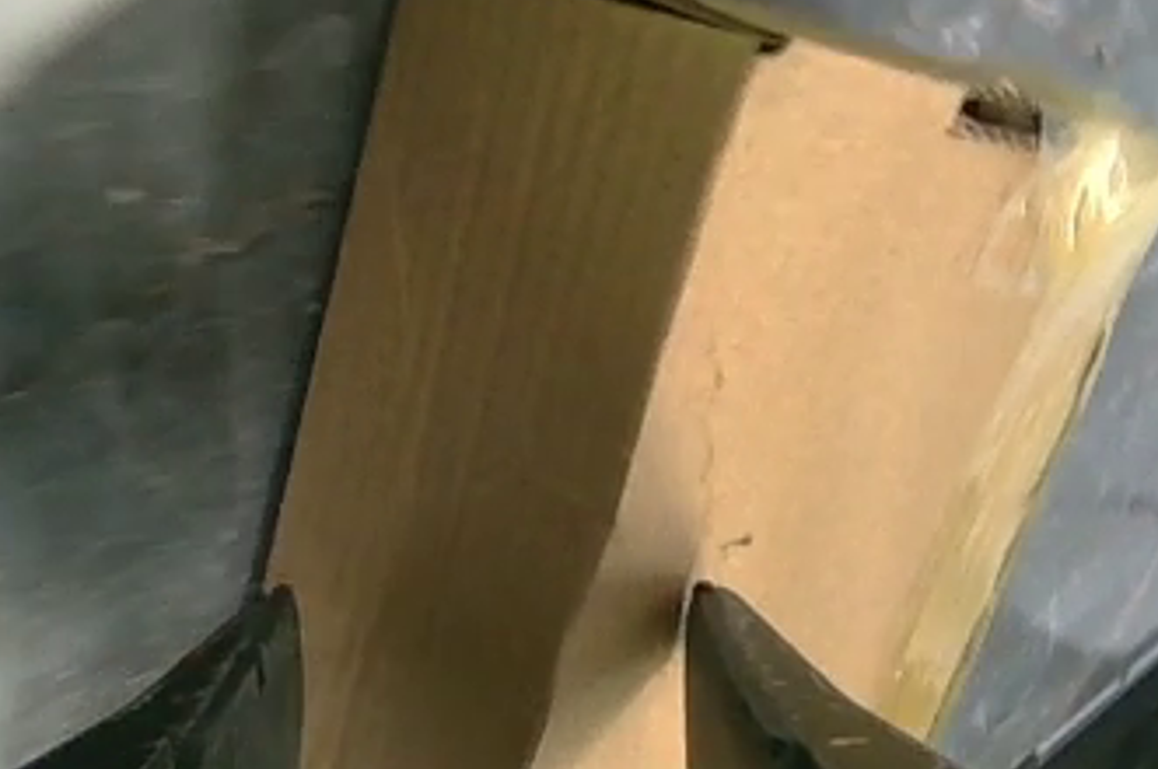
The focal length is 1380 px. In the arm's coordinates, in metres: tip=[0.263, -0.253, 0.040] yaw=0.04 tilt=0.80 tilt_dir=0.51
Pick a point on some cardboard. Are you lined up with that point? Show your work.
Cardboard: at (694, 305)
Going straight down, the gripper lands at: (489, 629)
Gap right in the image ≈ 0.011 m
Gap up in the image ≈ 0.041 m
Image right, in the arm's axes = (cos(yaw), sin(yaw)) = (cos(0.04), sin(0.04)) = (0.999, 0.040)
Image up, in the arm's axes = (-sin(yaw), cos(yaw)) = (-0.040, 0.999)
Move = gap right × image right + gap up × image up = 0.011 × (0.999, 0.040) + 0.041 × (-0.040, 0.999) = (0.009, 0.041) m
New position = tip + move = (0.263, -0.253) + (0.009, 0.041) = (0.272, -0.212) m
Length of the move = √(0.009² + 0.041²) = 0.042 m
Lined up (within 0.02 m)? 0.042 ≥ 0.02, so no
